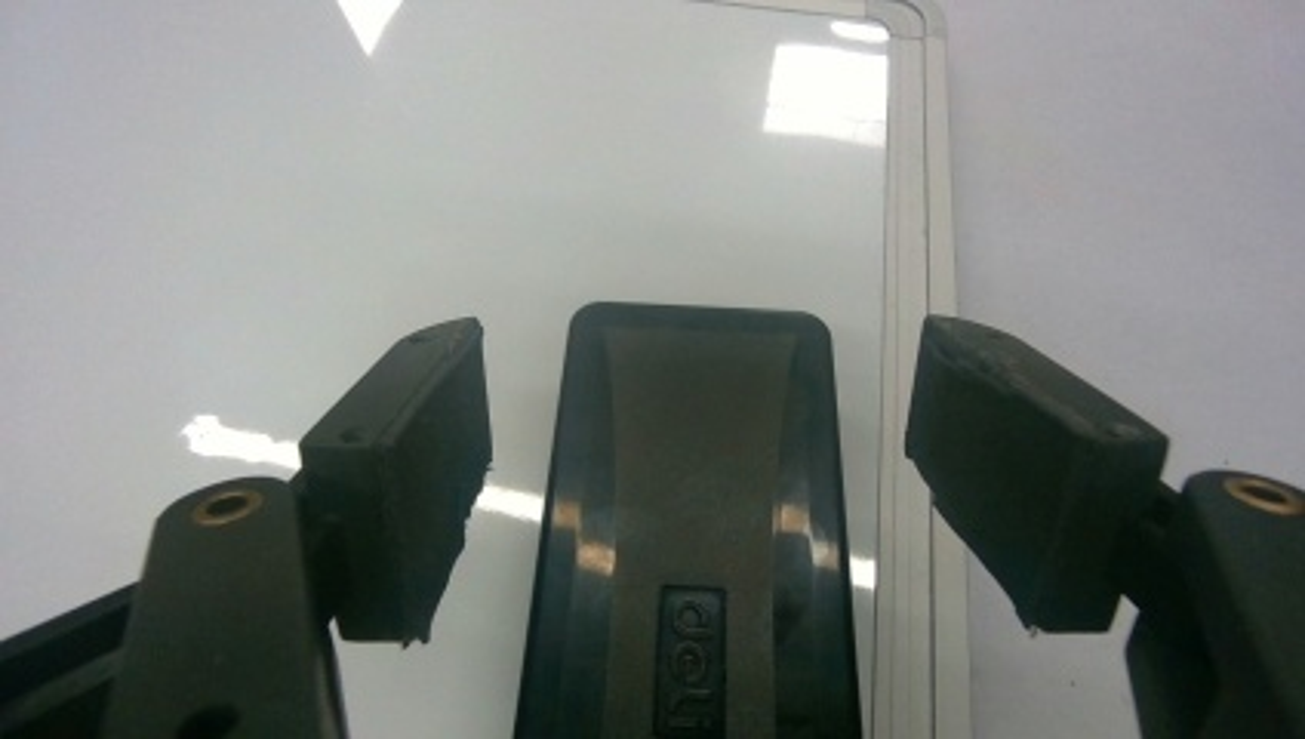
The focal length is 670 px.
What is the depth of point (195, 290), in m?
0.167
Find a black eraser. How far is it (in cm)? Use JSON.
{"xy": [690, 509], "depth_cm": 10.8}
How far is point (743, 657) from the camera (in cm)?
9.8
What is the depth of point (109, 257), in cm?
17.2
